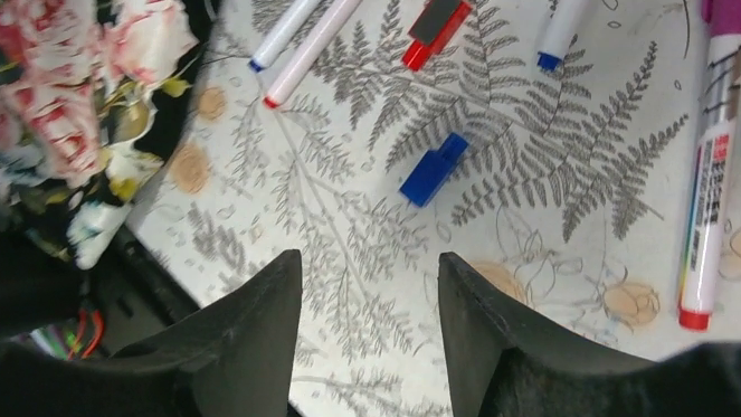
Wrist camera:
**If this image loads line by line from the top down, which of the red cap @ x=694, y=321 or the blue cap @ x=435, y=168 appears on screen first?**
The blue cap

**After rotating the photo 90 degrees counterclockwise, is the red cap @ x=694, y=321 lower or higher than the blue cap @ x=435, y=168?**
Higher

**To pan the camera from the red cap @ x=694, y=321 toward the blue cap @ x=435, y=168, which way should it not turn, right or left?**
Right

